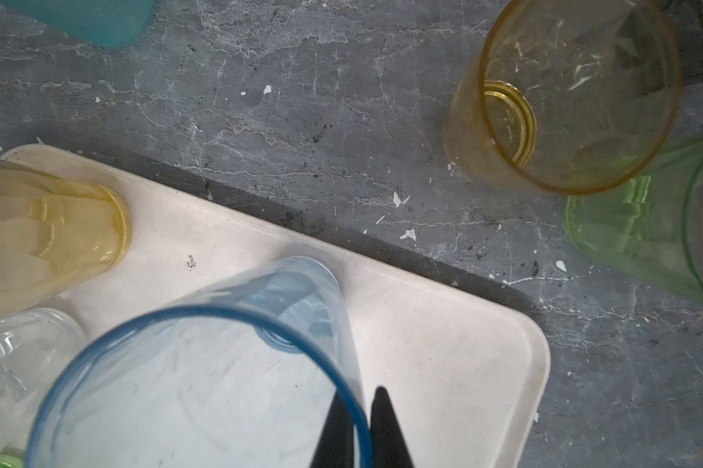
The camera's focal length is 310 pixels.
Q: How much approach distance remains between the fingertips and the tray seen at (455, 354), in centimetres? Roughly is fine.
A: 10 centimetres
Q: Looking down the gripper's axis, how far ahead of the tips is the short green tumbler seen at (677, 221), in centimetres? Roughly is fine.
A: 6 centimetres
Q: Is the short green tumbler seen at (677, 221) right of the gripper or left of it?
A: right
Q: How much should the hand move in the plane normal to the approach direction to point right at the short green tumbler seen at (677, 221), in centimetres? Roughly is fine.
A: right by 13 centimetres / up by 3 centimetres
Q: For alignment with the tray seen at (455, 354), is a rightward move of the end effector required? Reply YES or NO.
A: YES
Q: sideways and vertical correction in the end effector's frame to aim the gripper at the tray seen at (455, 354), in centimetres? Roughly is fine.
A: right by 6 centimetres / down by 9 centimetres
